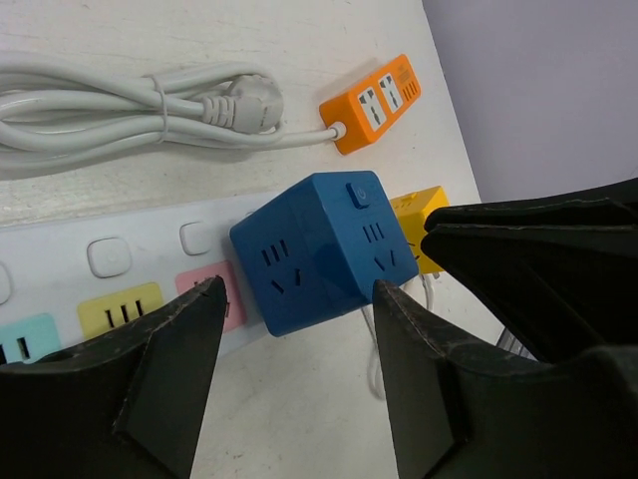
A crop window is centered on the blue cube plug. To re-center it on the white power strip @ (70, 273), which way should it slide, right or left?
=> Left.
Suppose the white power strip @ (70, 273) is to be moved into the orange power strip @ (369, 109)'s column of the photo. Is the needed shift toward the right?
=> Yes.
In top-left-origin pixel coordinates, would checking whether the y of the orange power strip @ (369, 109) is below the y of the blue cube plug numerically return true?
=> Yes.
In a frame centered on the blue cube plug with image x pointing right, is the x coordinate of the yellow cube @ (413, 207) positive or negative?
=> Positive.
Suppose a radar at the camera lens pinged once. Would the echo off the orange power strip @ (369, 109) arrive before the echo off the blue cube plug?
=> No.
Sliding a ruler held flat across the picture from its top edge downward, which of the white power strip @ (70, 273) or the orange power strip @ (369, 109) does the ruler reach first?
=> The orange power strip.
